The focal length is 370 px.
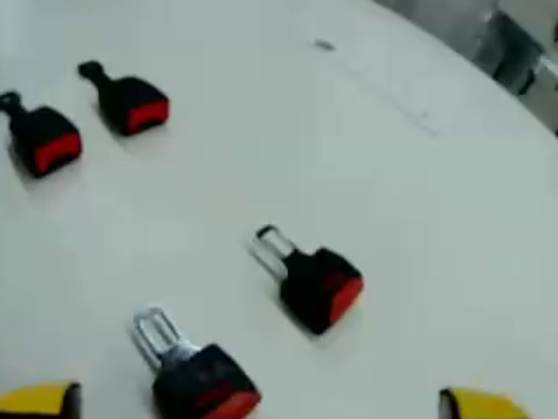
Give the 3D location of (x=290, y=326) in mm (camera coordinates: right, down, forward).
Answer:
(10, 92, 281)

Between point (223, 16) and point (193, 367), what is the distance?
0.826 meters

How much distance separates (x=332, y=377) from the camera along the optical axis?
25.8cm

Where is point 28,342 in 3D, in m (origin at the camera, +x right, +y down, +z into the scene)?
(-0.164, 0.087, 0.193)

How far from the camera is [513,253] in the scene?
20.21 inches

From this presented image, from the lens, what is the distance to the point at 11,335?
19.0 cm

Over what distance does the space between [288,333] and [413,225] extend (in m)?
0.257

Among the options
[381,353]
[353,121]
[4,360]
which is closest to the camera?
[4,360]

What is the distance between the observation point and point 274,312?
286mm

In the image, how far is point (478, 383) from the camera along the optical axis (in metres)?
0.297

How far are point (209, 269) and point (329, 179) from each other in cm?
22.2

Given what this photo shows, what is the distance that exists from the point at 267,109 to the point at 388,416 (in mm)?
454

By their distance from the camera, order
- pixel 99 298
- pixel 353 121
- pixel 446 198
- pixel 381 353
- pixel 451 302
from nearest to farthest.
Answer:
1. pixel 99 298
2. pixel 381 353
3. pixel 451 302
4. pixel 446 198
5. pixel 353 121

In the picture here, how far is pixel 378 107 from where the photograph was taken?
2.417ft

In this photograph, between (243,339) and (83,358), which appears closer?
(83,358)

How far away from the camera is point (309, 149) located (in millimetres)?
506

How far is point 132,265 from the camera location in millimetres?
272

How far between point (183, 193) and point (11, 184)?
0.172 meters

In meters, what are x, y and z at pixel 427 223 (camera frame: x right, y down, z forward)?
(0.200, 0.017, 0.473)

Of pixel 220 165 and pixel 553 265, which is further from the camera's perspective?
pixel 553 265

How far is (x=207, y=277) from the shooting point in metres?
0.290

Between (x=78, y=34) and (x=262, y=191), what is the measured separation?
1.712ft

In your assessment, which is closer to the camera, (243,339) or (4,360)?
(4,360)
